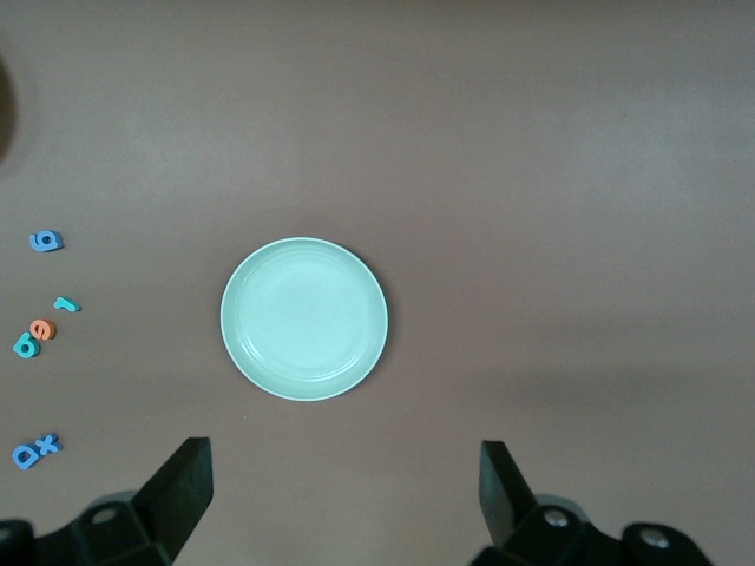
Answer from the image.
(1) Can you tell whether the green plate near <302, 307> is broader than 11 centimeters?
Options: Yes | No
Solution: Yes
(2) What is the depth value of the green plate near <302, 307>?
Options: 56 centimeters | 38 centimeters
Solution: 56 centimeters
